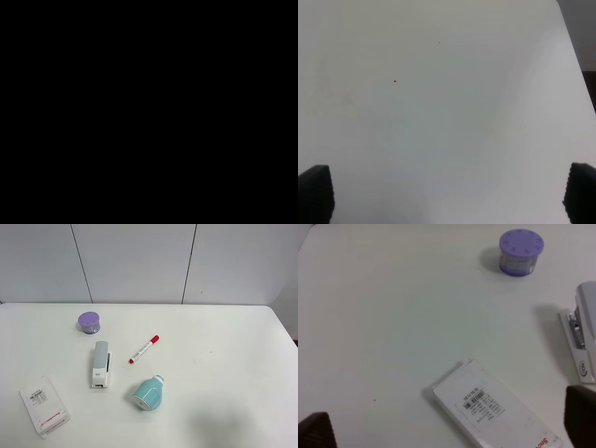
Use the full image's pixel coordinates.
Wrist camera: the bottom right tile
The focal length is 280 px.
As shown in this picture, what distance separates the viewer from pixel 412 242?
23.49 inches

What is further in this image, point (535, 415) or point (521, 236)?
point (521, 236)

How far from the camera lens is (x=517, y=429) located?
1.020 ft

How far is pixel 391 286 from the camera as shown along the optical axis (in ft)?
1.660

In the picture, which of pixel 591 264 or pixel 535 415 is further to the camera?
pixel 591 264

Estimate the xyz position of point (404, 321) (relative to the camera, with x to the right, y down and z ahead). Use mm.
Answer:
(-67, -22, 451)

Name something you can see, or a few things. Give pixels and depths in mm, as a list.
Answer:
- purple-lidded round jar (521,251): 479 mm
- flat white labelled box (489,406): 328 mm
- stapler (585,332): 353 mm

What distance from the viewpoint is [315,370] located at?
0.391 meters

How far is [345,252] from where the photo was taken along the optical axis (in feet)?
1.888

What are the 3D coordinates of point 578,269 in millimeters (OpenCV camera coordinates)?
(246, -120, 532)

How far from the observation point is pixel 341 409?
35.3cm

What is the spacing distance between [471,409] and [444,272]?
0.289 meters

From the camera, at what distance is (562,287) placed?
499 millimetres

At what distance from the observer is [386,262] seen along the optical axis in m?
0.554

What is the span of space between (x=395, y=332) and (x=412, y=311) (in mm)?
51

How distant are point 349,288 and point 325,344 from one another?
0.416ft

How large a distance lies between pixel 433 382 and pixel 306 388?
0.166 m
